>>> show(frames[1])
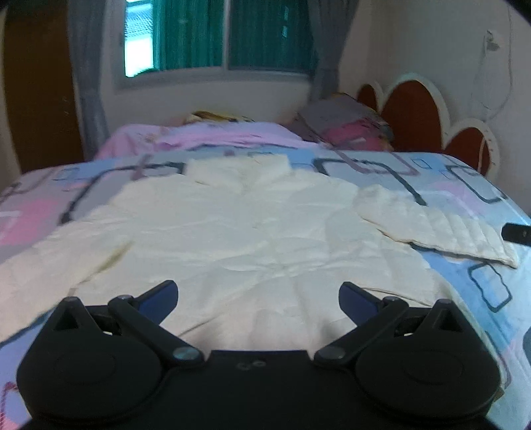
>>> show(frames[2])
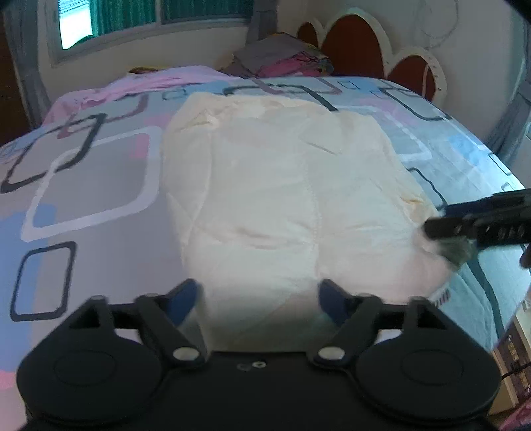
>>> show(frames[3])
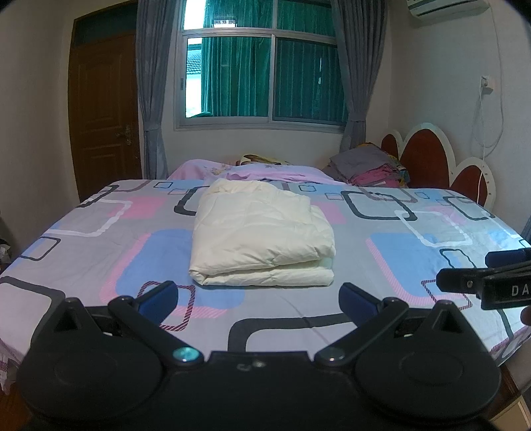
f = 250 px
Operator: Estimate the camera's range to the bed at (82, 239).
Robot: Around 50.0 cm.
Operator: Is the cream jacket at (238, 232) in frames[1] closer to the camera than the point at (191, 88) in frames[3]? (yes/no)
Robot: Yes.
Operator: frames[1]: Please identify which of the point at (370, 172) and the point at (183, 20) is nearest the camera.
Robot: The point at (370, 172).
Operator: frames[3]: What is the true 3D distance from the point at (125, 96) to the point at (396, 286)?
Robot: Around 232.2 cm.
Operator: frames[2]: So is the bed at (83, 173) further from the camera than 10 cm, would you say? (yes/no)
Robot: Yes.
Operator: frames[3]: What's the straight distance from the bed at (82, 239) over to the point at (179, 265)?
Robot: Around 29.1 cm.
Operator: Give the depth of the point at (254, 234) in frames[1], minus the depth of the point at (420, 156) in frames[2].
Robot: -5.8 cm.
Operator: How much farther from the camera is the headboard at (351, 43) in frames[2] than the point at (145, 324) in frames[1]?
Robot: 108.7 cm.
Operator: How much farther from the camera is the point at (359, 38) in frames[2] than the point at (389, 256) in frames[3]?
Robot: 56.8 cm.
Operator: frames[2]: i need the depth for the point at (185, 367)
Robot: Around 5.5 cm.
